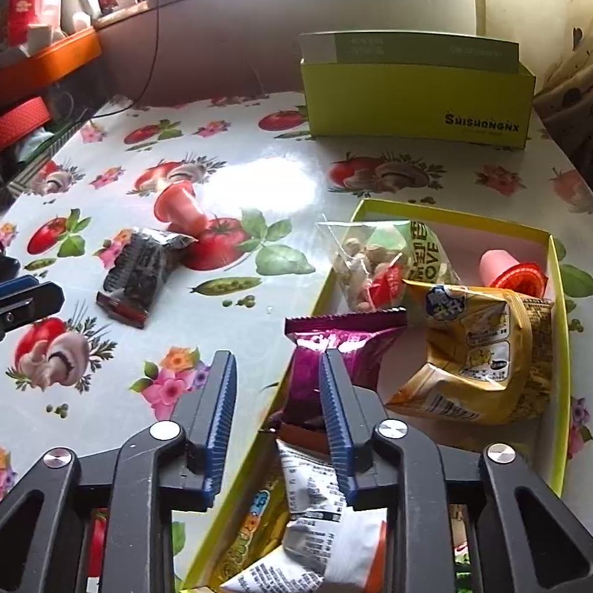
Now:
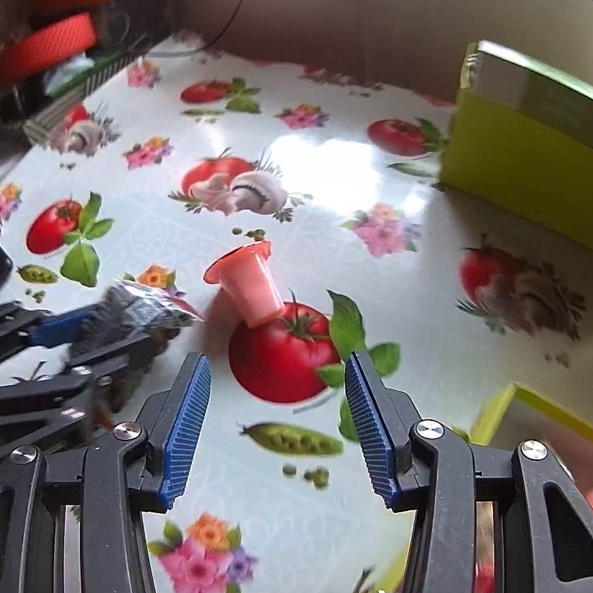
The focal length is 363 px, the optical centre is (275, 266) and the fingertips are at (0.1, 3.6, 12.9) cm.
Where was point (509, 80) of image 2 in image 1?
[325, 45]
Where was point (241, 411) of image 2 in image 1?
[190, 281]
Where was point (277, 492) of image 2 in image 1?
[220, 318]
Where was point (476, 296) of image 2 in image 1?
[344, 183]
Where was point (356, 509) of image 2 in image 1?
[279, 313]
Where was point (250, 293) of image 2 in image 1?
[183, 211]
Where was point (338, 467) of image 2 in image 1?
[260, 291]
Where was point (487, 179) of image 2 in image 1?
[344, 120]
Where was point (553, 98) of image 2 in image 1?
[357, 43]
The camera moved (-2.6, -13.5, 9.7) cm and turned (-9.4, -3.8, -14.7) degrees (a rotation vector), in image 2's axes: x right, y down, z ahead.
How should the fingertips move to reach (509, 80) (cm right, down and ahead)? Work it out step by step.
Same point in image 1: (325, 45)
Lens distortion: noticeable, but triangulation still works here
Corrected for the turn = (325, 45) rotated by (9.4, 3.8, 14.7) degrees = (428, -24)
Shift in y = -24 - 80 = -104 px
Pixels from centre = -24 - 266 = -290 px
Depth = (focal length * move down - pixels from centre * move ahead) / shift = (363 * (-13.5) - (-290) * 9.7) / (-104) = (-4900.5 - (-2813)) / (-104) = -2087.5 / (-104) = 20.1 cm
Right of the camera ≈ 17.3 cm
Down from the camera ≈ -13.7 cm
Offset = (right, down, depth) - fingertips = (17.3, -13.7, 20.1) - (0.1, 3.6, 12.9) = (17.2, -17.3, 7.2) cm
Between the fingers? no
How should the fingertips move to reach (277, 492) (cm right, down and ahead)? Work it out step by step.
Same point in image 1: (220, 318)
Lens distortion: too large to triangulate
Estimated depth ≈ 16.6 cm
Right of the camera ≈ 0.1 cm
Down from the camera ≈ 12.0 cm
Offset = (right, down, depth) - fingertips = (0.1, 12.0, 16.6) - (0.1, 3.6, 12.9) = (0.0, 8.4, 3.7) cm
Between the fingers? no
